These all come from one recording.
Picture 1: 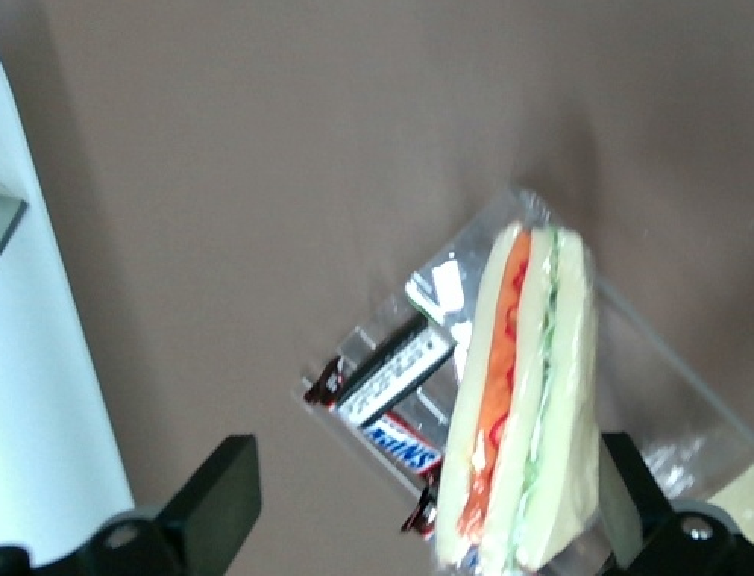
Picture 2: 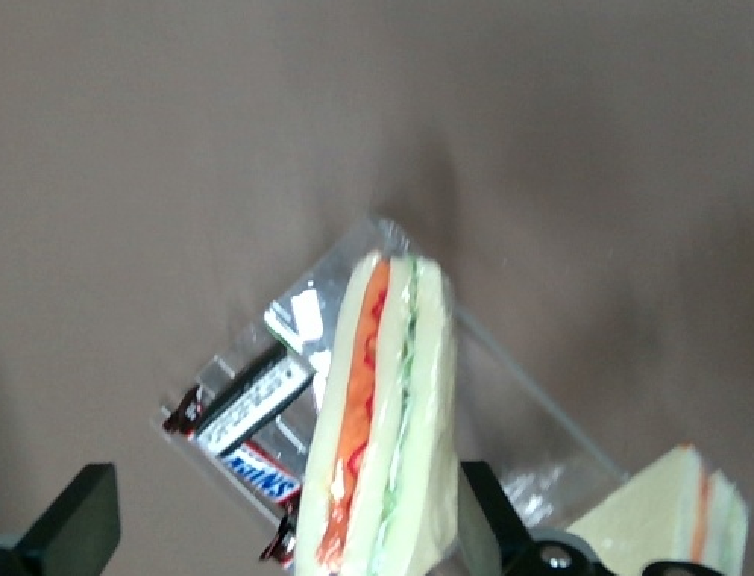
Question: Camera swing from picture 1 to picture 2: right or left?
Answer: right

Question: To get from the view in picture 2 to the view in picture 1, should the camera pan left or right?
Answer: left

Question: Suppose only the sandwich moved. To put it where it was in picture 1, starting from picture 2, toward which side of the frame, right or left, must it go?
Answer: right

